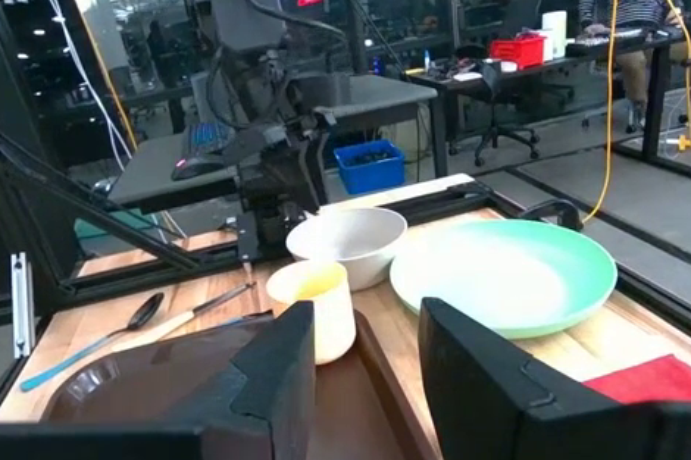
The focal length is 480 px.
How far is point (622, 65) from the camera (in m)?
2.956
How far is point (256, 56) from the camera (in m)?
0.455
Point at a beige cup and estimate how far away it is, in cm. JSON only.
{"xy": [308, 279], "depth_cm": 52.4}
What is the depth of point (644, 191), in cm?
265.5
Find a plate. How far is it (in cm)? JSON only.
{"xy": [521, 272], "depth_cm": 61.0}
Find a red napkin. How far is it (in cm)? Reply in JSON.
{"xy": [660, 379], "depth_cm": 40.6}
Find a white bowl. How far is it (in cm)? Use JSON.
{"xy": [350, 237], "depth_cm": 73.4}
